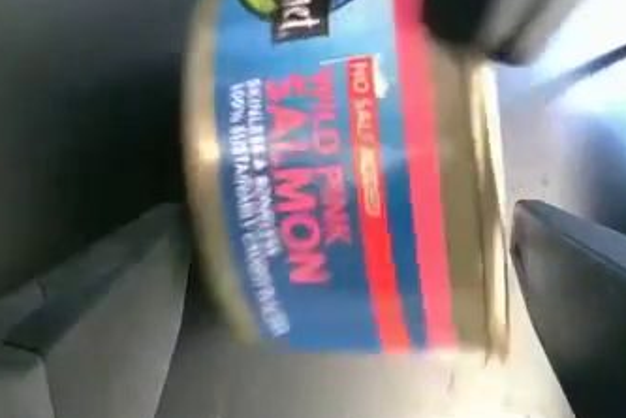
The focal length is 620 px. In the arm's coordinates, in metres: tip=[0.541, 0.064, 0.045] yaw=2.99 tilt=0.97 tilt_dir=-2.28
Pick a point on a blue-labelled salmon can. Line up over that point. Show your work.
Blue-labelled salmon can: at (335, 140)
Going straight down, the gripper lands at: (227, 264)
Gap right in the image ≈ -0.021 m (as if seen from straight overhead; perspective puts the point's pixel right of the landing spot)
Gap up in the image ≈ 0.005 m
Image right, in the arm's axes = (cos(yaw), sin(yaw)) = (cos(2.99), sin(2.99)) = (-0.989, 0.151)
Image up, in the arm's axes = (-sin(yaw), cos(yaw)) = (-0.151, -0.989)
Move = gap right × image right + gap up × image up = -0.021 × (-0.989, 0.151) + 0.005 × (-0.151, -0.989) = (0.020, -0.008) m
Goal = tip + move = (0.541, 0.064) + (0.020, -0.008) = (0.561, 0.056) m
Distance to move = √(0.020² + (-0.008)²) = 0.022 m
Lined up before moving (within 0.02 m)? 0.022 ≥ 0.02, so no
